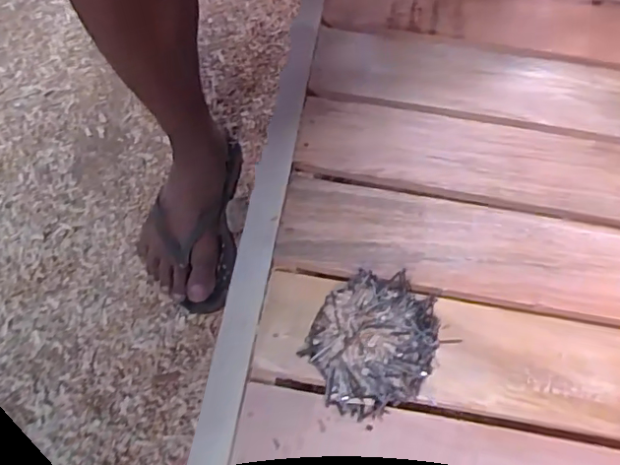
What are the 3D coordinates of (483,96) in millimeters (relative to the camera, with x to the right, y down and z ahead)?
(140, -110, 453)

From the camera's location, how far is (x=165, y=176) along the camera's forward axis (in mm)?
810

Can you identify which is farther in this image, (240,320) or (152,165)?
(152,165)

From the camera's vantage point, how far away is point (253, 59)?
928mm

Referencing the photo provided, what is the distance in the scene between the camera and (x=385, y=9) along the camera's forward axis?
19.22 inches

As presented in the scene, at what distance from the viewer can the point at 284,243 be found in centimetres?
39.5

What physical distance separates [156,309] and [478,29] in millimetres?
497

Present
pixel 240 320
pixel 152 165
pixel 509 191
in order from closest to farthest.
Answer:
pixel 240 320 < pixel 509 191 < pixel 152 165

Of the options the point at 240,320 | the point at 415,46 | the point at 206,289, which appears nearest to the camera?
the point at 240,320

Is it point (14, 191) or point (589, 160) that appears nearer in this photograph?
point (589, 160)

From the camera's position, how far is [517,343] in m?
0.37

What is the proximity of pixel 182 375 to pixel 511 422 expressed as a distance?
448mm

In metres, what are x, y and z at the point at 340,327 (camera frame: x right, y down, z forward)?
(0.018, 0.058, 0.344)

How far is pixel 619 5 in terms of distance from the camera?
0.49 m

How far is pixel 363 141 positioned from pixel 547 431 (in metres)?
0.24

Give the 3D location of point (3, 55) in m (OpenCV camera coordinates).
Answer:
(-0.473, -0.273, 0.868)

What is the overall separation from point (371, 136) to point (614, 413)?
0.25m

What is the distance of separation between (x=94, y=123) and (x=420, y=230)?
0.61 meters

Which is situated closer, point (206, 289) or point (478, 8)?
point (478, 8)

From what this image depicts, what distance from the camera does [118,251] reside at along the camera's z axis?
2.463 ft

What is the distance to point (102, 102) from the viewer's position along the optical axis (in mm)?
855

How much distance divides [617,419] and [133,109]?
745 millimetres

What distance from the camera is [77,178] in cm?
78.4
